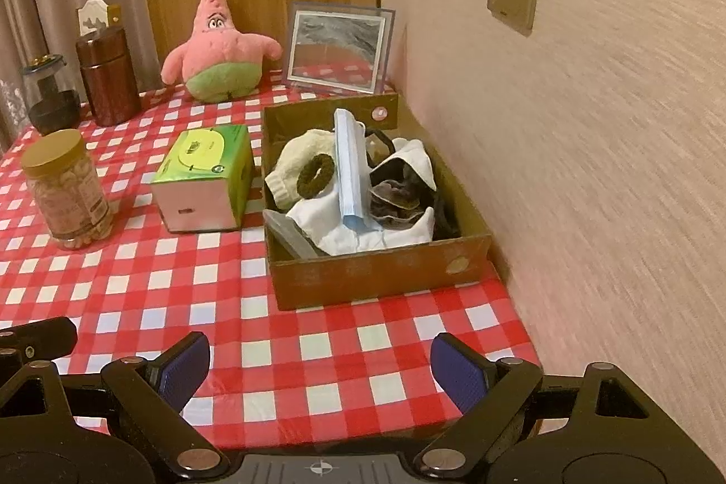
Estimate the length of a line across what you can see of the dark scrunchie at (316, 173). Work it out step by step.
True size ≈ 5.6 cm
Edge pixels: (300, 195), (330, 156)
Size in the image = √((330 - 300)² + (195 - 156)²) = 49 px
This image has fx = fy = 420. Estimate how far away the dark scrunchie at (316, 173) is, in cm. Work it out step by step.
Depth = focal length · true size / size in the image = 420 · 5.6 / 49 = 48.0 cm
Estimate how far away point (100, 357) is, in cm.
37.8
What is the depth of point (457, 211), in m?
0.454
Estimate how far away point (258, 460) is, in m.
0.061
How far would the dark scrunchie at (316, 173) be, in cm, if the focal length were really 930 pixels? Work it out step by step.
Depth = focal length · true size / size in the image = 930 · 5.6 / 49 = 106.3 cm
